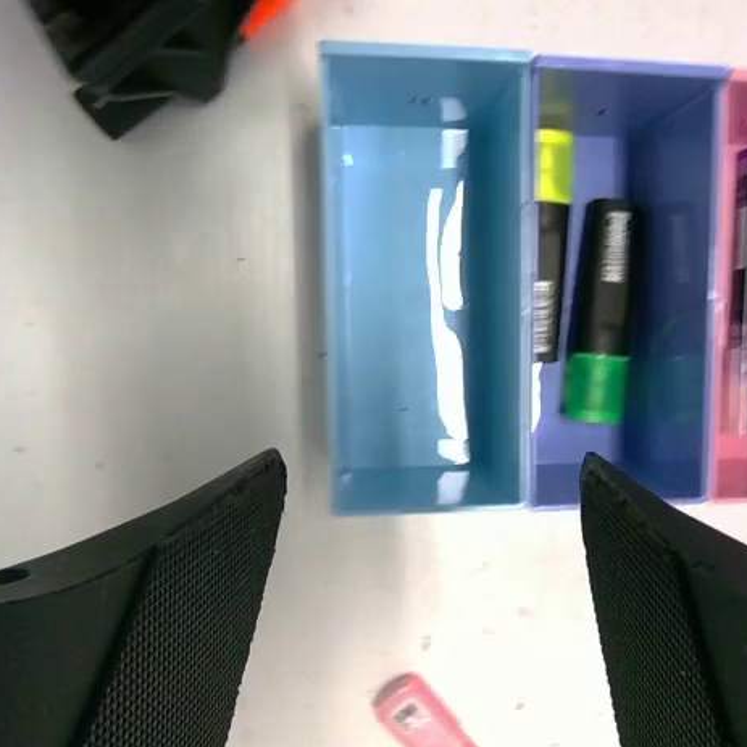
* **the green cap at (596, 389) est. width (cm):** 2.8
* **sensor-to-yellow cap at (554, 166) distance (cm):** 28.2
